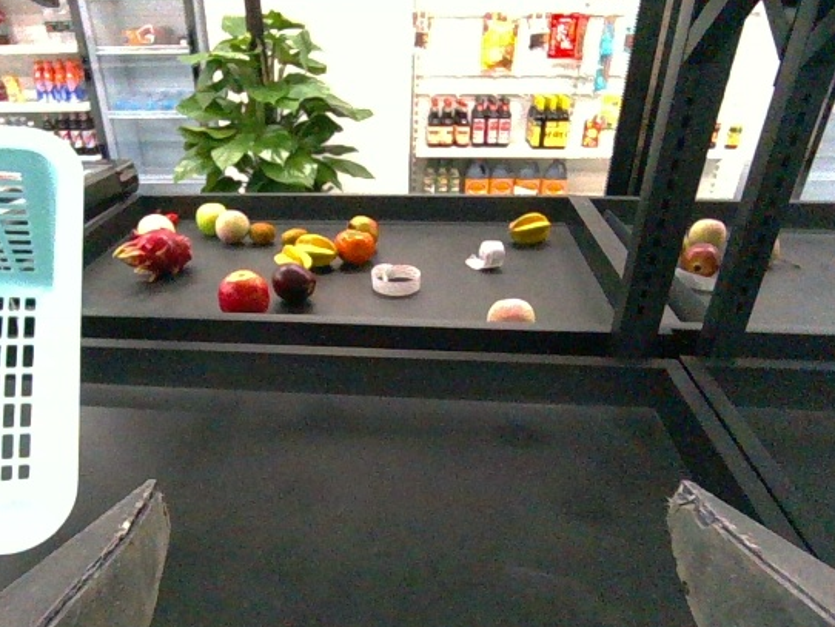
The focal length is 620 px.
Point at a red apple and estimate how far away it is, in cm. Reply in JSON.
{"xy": [242, 293], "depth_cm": 110.0}
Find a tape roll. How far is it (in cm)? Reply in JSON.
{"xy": [393, 281], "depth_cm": 122.2}
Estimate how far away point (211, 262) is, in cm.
134.9
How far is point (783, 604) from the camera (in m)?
0.076
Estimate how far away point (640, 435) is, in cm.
81.7
